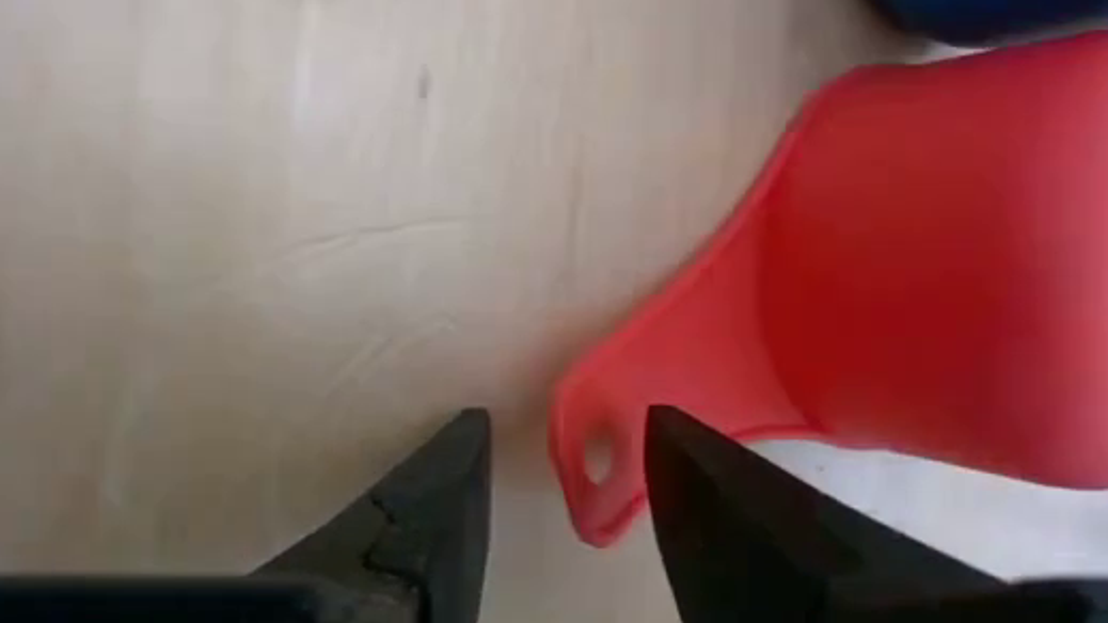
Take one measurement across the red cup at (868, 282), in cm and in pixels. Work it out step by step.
Physical span ≈ 7.3 cm
Edges: (845, 78), (888, 449)
Apparent span = √((888 − 845)² + (449 − 78)²) = 373 px
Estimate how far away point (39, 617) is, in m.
0.035
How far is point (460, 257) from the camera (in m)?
0.112
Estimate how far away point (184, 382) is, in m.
0.094
